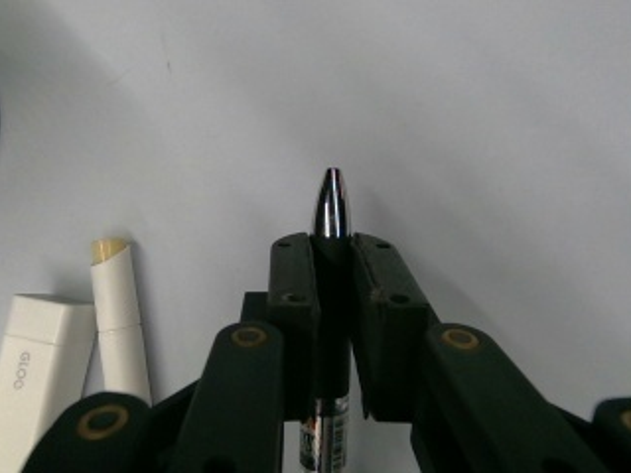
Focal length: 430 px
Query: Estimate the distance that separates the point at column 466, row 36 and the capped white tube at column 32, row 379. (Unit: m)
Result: 0.170
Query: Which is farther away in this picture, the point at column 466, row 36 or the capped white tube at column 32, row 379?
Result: point at column 466, row 36
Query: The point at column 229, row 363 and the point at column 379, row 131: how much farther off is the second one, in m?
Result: 0.079
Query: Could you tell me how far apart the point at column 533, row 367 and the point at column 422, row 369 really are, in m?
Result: 0.083
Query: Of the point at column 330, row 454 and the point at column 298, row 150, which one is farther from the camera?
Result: point at column 298, row 150
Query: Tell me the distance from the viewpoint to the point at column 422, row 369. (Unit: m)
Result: 0.071
